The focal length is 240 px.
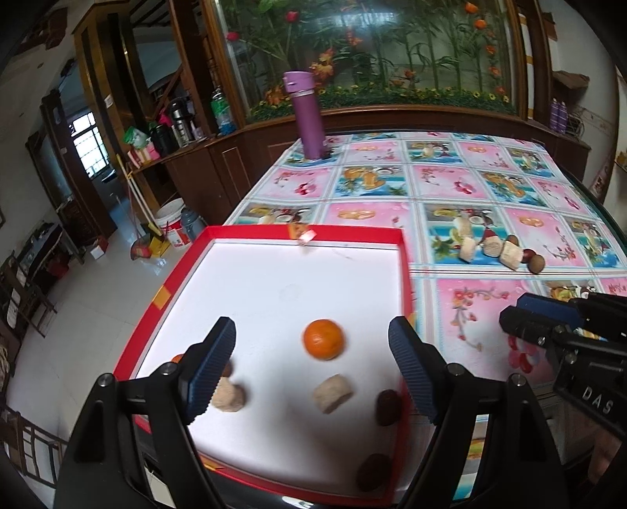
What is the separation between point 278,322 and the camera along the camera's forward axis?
220 millimetres

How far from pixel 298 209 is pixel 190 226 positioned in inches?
53.75

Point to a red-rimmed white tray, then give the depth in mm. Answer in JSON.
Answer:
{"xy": [404, 266], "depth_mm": 229}

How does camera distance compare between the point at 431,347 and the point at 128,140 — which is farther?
the point at 128,140

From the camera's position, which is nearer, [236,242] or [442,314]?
[442,314]

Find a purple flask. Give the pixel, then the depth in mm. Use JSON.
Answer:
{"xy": [306, 114], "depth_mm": 469}

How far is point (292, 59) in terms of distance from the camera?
101.0 centimetres

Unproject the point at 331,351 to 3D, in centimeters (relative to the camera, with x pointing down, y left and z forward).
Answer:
(7.0, -1.6, 17.1)

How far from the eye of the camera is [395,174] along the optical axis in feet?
1.350

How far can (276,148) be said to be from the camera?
1345mm

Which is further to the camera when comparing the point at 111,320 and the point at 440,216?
the point at 111,320

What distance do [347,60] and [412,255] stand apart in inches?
50.60

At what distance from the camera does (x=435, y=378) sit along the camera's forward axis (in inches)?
2.65

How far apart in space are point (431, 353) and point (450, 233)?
0.800 ft

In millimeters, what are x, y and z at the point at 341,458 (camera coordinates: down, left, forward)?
(139, -21, 123)

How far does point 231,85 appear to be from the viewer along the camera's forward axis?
3.638 ft

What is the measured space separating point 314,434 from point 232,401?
6.4 centimetres

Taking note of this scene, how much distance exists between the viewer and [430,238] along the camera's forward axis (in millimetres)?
274

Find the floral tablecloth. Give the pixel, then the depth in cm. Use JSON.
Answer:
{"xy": [470, 188], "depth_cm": 33.6}

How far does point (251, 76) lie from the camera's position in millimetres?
1118
